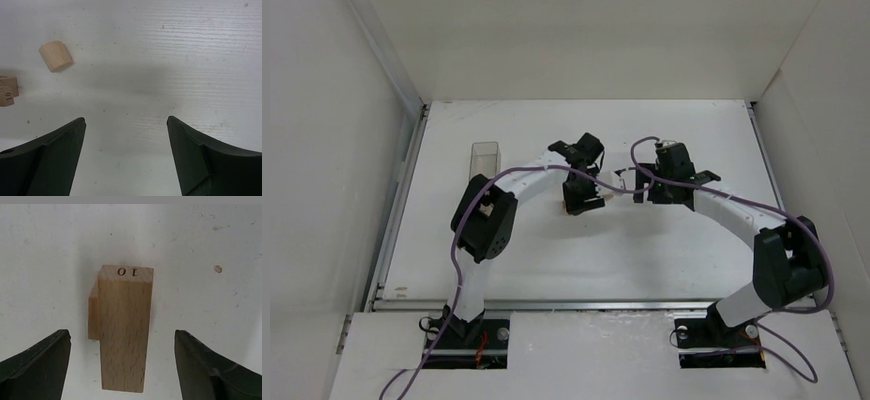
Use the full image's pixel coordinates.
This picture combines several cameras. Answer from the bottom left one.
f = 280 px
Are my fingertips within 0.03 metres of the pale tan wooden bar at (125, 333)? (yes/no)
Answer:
yes
